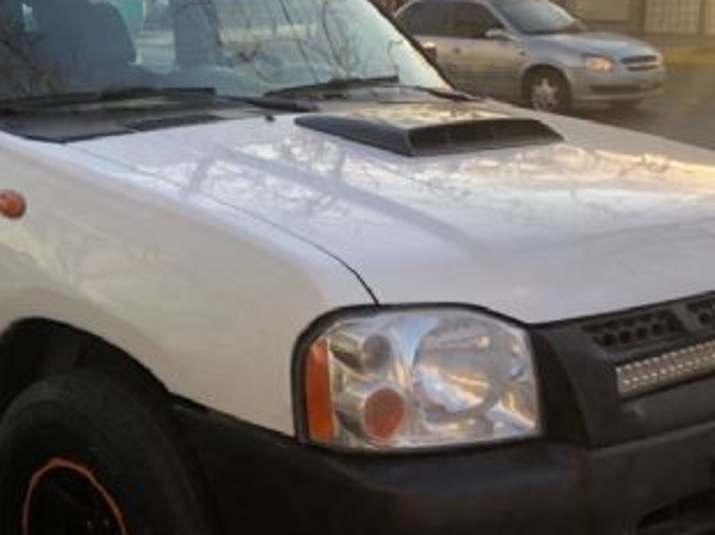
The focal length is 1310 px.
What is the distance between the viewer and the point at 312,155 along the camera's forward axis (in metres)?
3.11

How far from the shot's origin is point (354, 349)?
96.6 inches

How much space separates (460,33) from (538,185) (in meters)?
15.0

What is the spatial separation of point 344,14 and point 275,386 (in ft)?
7.08

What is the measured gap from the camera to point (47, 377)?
311 centimetres

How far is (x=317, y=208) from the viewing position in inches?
107

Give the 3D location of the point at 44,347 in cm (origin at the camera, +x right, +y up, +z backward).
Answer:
(-78, -20, -321)

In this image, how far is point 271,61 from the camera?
3.92 metres

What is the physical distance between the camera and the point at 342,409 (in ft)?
8.05

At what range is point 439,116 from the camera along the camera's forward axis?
11.9 ft

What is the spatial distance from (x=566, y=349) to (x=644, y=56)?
15431 millimetres

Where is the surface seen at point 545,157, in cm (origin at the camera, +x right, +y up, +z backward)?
(46, 27, -335)

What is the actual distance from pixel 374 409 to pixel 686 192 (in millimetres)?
1129

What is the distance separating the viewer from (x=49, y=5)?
360 cm

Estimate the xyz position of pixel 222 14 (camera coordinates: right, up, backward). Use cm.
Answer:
(-41, 76, -395)

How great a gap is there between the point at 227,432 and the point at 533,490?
59cm

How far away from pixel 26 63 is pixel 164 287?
3.54 feet

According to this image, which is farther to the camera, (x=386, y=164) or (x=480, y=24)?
(x=480, y=24)

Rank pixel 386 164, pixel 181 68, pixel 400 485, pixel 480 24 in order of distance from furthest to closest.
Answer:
pixel 480 24 > pixel 181 68 > pixel 386 164 > pixel 400 485

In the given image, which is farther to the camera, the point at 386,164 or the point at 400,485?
the point at 386,164

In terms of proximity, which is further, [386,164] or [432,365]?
[386,164]

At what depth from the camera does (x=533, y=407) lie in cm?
255

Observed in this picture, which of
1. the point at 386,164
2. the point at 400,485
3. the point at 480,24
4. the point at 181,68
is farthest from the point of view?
the point at 480,24
